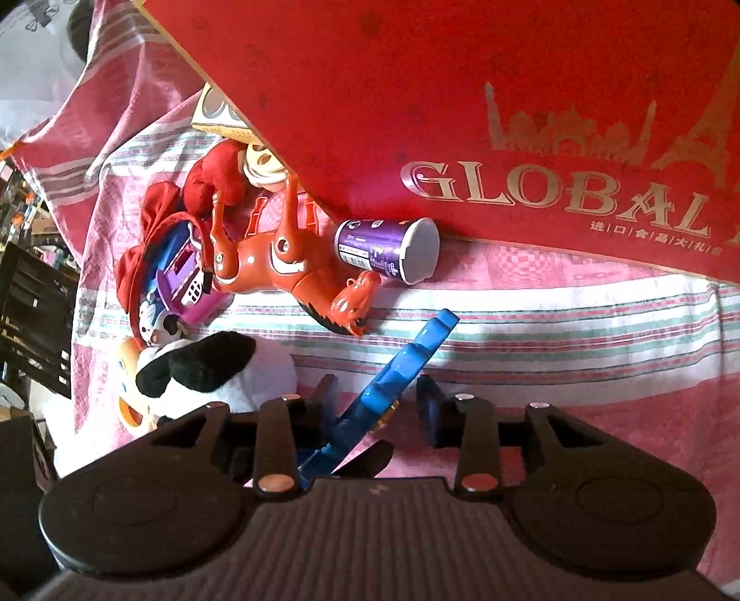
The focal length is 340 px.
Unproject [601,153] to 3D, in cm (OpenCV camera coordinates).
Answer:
(10.7, -7.1, 13.1)

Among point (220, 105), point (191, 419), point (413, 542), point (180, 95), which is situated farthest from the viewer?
point (180, 95)

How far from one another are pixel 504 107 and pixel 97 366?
21.26 inches

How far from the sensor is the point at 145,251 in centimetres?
35.2

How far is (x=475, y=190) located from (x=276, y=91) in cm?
12.7

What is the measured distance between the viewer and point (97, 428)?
1.097ft

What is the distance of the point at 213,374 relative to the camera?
19.7 cm

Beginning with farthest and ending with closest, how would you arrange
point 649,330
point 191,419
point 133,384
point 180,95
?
point 180,95 → point 133,384 → point 649,330 → point 191,419

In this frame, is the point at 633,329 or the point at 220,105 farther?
the point at 220,105

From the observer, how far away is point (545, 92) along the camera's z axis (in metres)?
0.11

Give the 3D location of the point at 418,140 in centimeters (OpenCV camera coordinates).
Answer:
(2.0, -8.5, 16.9)

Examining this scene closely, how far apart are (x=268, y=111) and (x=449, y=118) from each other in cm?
10.1

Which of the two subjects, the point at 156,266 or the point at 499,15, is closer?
the point at 499,15

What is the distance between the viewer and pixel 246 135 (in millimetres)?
268

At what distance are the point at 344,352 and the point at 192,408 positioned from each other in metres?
0.12

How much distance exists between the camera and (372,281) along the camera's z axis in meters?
0.24

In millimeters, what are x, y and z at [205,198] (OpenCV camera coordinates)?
(-194, -113, 336)

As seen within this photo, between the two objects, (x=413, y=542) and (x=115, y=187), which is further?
(x=115, y=187)

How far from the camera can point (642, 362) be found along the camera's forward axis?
18.2cm

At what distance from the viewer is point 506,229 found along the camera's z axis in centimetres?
22.4

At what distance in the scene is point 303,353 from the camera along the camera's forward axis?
0.908 feet

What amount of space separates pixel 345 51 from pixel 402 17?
0.106ft

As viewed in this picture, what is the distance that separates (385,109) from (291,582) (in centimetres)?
17.8
